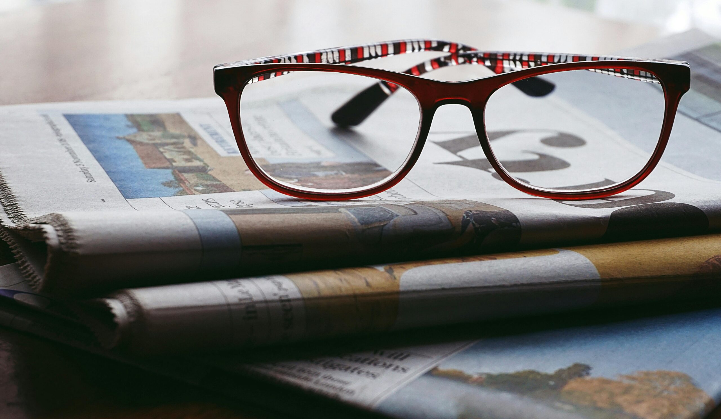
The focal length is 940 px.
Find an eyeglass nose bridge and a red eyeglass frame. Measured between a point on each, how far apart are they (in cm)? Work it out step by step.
Eyeglass nose bridge: pixel (458, 93), depth ≈ 26.6 cm
Red eyeglass frame: pixel (448, 95), depth ≈ 26.5 cm
Offset across the image ≈ 0.3 cm
Depth offset = 26.6 - 26.5 = 0.1 cm
Total distance = √(offset across the image² + depth offset²) = √(0.3² + 0.1²) = 0.3 cm
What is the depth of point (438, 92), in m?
0.265
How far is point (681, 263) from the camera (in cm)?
22.0
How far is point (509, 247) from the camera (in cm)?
22.1
